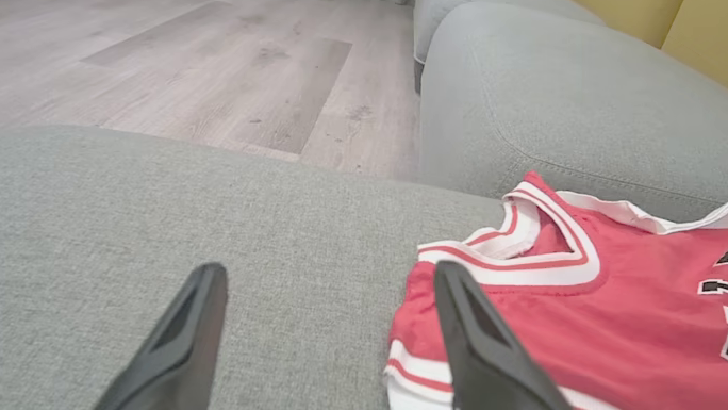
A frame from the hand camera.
Depth of the point at (476, 76) from the viewer in cm? Round it. Just the number.
83

What's the distance to the point at (277, 245) from the camera position in cm? Round it. Just the number.
26

Estimate how far from the lens the point at (538, 275) is. (Unit: cm) Round it. Just the number.
26

camera to the point at (103, 123) distance pls
(Unit: cm) Round it. Just the number.
116

Where along the depth axis is the point at (367, 63), counting from the camera in cm? Round it. Just the number.
204

